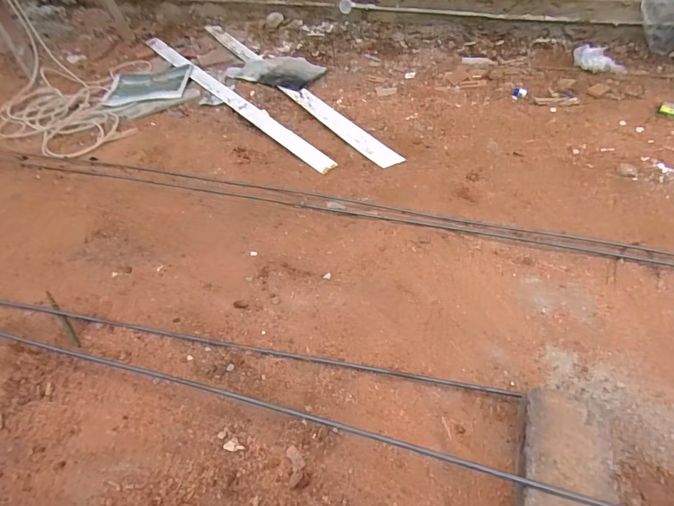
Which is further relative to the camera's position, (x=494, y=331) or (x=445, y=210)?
(x=445, y=210)

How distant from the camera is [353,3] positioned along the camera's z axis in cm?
191.6

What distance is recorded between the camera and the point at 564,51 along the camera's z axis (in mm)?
1619

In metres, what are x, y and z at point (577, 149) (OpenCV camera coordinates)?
(0.694, -0.299, 1.166)

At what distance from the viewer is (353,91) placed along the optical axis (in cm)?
153.3

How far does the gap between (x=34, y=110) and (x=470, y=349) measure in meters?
1.870

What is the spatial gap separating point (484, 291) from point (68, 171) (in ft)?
4.240

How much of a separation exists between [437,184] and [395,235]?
24.7 centimetres

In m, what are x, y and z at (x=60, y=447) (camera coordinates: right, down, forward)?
(-0.434, 0.306, 0.636)

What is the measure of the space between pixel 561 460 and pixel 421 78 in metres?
1.396

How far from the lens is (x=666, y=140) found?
1155 millimetres

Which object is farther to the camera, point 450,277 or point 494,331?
point 450,277

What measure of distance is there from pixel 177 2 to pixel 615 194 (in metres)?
2.503

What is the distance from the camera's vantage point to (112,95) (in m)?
1.678

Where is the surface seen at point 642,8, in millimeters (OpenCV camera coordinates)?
(1166, -932, 1544)

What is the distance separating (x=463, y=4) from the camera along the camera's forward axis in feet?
5.879

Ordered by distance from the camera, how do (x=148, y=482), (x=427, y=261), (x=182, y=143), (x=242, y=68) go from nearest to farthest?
(x=148, y=482) < (x=427, y=261) < (x=182, y=143) < (x=242, y=68)

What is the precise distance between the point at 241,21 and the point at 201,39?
290mm

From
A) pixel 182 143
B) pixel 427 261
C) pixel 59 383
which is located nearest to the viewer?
pixel 59 383

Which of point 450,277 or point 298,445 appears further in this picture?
point 450,277

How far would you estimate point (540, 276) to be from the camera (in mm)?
829

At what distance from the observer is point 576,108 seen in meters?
1.304

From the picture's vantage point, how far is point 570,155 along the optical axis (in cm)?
114.9
